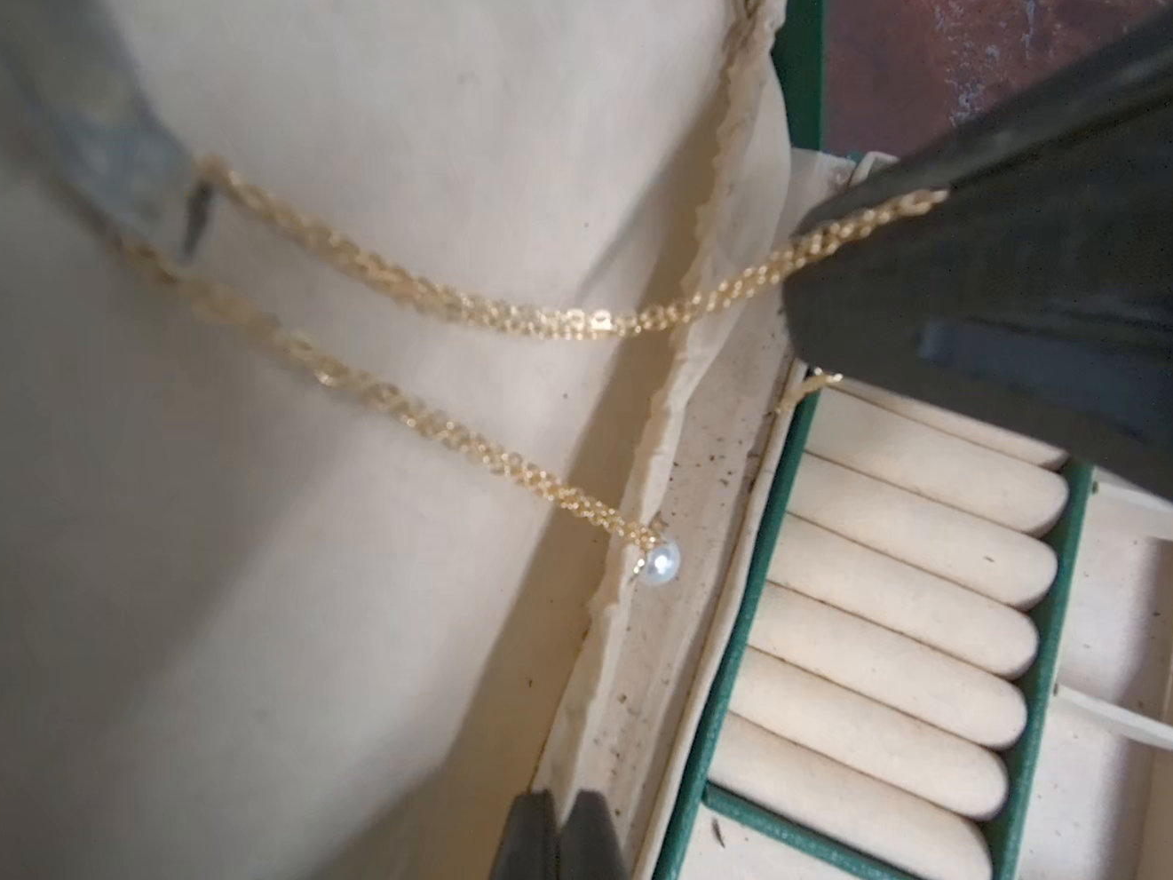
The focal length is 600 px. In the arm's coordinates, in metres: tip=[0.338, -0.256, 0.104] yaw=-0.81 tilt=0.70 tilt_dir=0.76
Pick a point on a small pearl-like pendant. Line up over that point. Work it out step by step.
Small pearl-like pendant: pixel (669, 572)
Going straight down, the gripper lands at: (558, 767)
Error right in the image ≈ 0.027 m
Error up in the image ≈ 0.041 m
Image right, in the arm's axes = (cos(yaw), sin(yaw)) = (cos(-0.81), sin(-0.81)) = (0.689, -0.724)
Image up, in the arm's axes = (-sin(yaw), cos(yaw)) = (0.724, 0.689)
Move = error right × image right + error up × image up = 0.027 × (0.689, -0.724) + 0.041 × (0.724, 0.689) = (0.048, 0.009) m
Target = tip + move = (0.338, -0.256) + (0.048, 0.009) = (0.386, -0.247) m
Length of the move = √(0.048² + 0.009²) = 0.049 m
Already lined up (within 0.02 m)? 0.049 ≥ 0.02, so no
